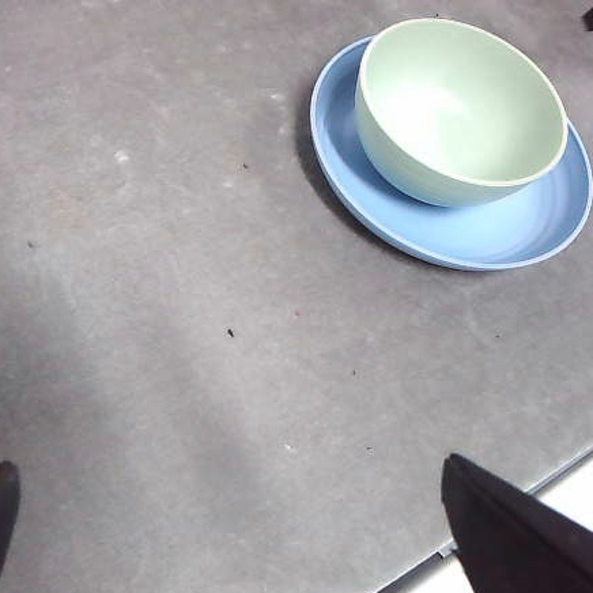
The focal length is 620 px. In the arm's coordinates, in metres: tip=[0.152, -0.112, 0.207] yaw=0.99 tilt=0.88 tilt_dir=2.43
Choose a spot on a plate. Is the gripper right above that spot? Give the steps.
Plate: pixel (524, 227)
Where the gripper would land: (173, 589)
Gap right in the image ≈ 0.227 m
Gap up in the image ≈ 0.230 m
Image right, in the arm's axes = (cos(yaw), sin(yaw)) = (cos(0.99), sin(0.99)) = (0.549, 0.836)
Image up, in the arm's axes = (-sin(yaw), cos(yaw)) = (-0.836, 0.549)
Move = gap right * image right + gap up * image up = 0.227 * (0.549, 0.836) + 0.230 * (-0.836, 0.549) = (-0.068, 0.316) m
Target = tip + move = (0.152, -0.112) + (-0.068, 0.316) = (0.084, 0.204) m
Length of the move = sqrt((-0.068)^2 + 0.316^2) = 0.323 m
Lined up (within 0.02 m)? 0.323 >= 0.02, so no
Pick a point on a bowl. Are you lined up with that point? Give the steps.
Bowl: pixel (463, 121)
Where the gripper would land: (173, 589)
Gap right in the image ≈ 0.198 m
Gap up in the image ≈ 0.321 m
Image right, in the arm's axes = (cos(yaw), sin(yaw)) = (cos(0.99), sin(0.99)) = (0.549, 0.836)
Image up, in the arm's axes = (-sin(yaw), cos(yaw)) = (-0.836, 0.549)
Move = gap right * image right + gap up * image up = 0.198 * (0.549, 0.836) + 0.321 * (-0.836, 0.549) = (-0.160, 0.342) m
Target = tip + move = (0.152, -0.112) + (-0.160, 0.342) = (-0.008, 0.230) m
Length of the move = sqrt((-0.160)^2 + 0.342^2) = 0.378 m
Lined up (within 0.02 m)? 0.378 >= 0.02, so no
